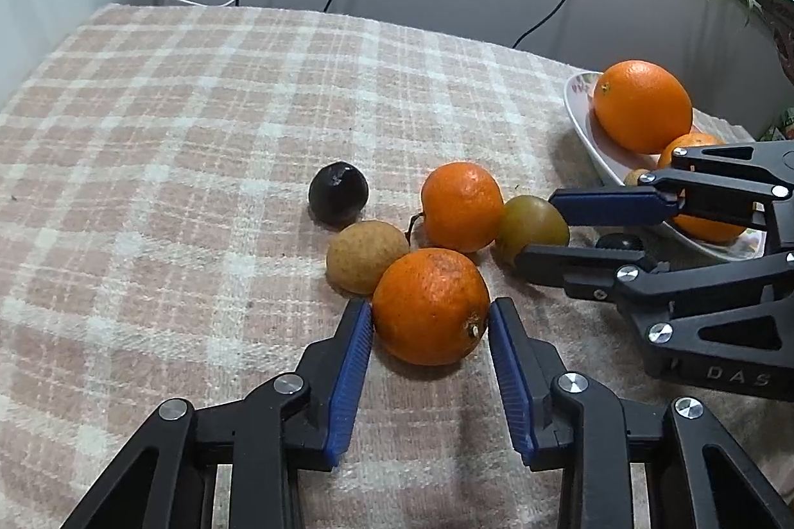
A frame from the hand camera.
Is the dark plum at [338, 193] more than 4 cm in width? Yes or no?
No.
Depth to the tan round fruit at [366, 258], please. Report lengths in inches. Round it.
Approximately 5 in.
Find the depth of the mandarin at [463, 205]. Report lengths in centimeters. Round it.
Approximately 15 cm.
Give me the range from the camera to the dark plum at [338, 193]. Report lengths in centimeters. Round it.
Approximately 15 cm.
